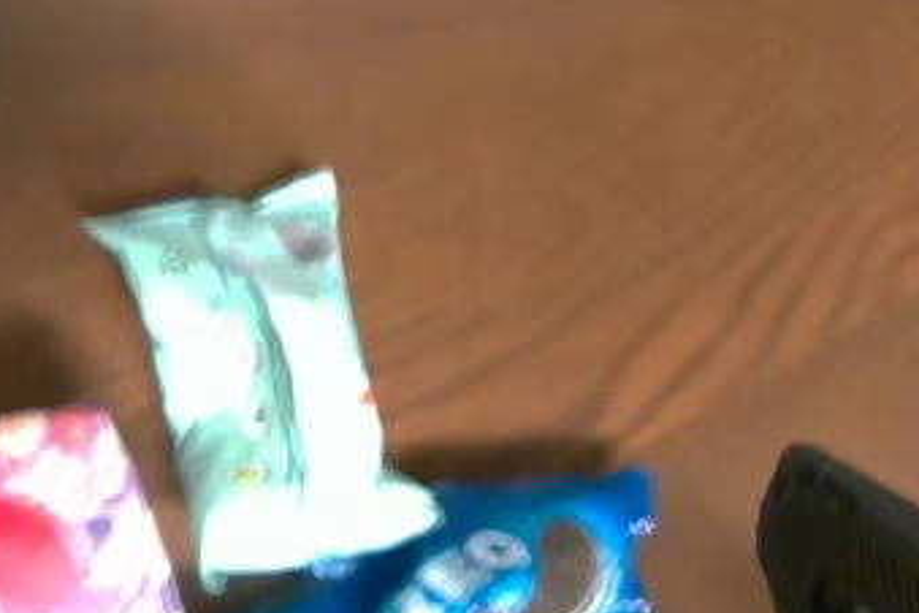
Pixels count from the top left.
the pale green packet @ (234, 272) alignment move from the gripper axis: 36 mm left, 62 mm down.
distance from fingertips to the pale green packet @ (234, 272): 160 mm.
